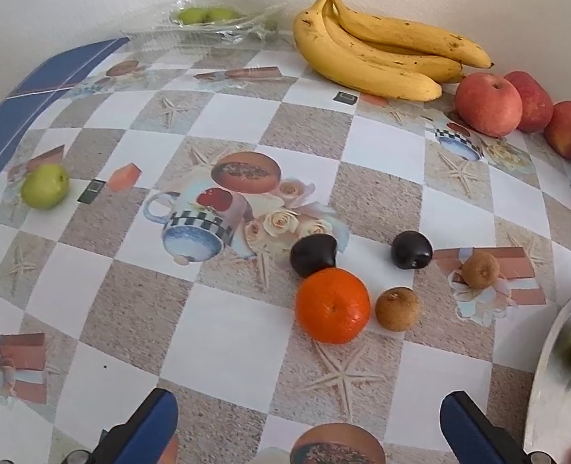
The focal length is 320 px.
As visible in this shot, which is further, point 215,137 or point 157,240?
point 215,137

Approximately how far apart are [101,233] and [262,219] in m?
0.123

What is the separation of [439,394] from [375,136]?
0.206 meters

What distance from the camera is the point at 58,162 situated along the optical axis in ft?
0.851

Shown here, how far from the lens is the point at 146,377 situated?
158mm

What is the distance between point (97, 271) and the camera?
0.640 ft

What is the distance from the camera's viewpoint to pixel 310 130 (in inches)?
10.19

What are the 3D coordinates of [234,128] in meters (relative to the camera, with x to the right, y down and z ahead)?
(-0.044, -0.090, 0.262)

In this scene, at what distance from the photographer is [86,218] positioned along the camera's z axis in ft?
0.722

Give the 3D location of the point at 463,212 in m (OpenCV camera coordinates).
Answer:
(0.137, -0.021, 0.219)

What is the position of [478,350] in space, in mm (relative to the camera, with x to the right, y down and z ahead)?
(124, 70, 165)

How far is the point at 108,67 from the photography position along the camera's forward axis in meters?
0.366

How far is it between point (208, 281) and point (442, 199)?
0.181 m

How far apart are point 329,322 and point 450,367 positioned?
0.286 ft

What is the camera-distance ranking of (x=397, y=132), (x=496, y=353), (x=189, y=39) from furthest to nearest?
(x=189, y=39)
(x=397, y=132)
(x=496, y=353)

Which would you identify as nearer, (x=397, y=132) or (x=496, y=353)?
(x=496, y=353)

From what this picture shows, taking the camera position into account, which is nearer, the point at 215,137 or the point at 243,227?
the point at 243,227

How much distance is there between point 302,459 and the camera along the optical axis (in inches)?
5.29

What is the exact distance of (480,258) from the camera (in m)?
0.176

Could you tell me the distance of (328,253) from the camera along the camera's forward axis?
6.98 inches

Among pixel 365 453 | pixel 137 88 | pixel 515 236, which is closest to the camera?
pixel 365 453

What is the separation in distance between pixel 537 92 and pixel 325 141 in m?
0.272

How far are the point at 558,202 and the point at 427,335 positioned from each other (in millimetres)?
228
